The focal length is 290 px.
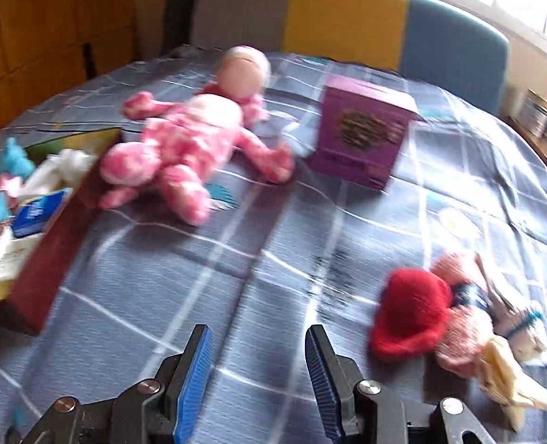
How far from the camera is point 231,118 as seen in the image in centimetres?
30.8

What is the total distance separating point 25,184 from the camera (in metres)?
0.289

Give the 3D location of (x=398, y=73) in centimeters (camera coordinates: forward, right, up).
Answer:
(75.2, 38.9, 47.1)

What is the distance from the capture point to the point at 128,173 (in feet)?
0.750

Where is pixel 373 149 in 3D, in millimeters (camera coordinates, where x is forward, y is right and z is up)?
(308, 113, 84)

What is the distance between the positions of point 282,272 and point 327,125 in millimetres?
176

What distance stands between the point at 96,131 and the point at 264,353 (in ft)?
1.162

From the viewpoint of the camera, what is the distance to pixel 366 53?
30.07 inches

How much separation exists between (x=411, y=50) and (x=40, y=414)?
3.536 feet

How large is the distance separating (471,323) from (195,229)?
258mm

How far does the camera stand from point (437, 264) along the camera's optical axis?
248 millimetres

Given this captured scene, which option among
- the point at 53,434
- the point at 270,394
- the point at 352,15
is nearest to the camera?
the point at 53,434

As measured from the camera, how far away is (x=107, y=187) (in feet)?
0.957

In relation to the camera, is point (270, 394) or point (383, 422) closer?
point (383, 422)

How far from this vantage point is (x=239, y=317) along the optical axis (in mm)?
198

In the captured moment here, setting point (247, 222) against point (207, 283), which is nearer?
point (207, 283)

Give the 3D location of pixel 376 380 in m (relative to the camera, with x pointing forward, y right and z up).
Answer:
(0.177, 0.077, -0.113)

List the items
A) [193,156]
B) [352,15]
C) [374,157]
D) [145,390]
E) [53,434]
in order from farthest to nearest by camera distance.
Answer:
[352,15]
[374,157]
[193,156]
[145,390]
[53,434]

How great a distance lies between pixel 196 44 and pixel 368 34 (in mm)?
616

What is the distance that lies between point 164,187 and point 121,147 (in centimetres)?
5.6

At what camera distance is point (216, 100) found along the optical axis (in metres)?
0.296

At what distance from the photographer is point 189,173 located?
256 mm

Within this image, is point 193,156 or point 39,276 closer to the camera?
point 39,276
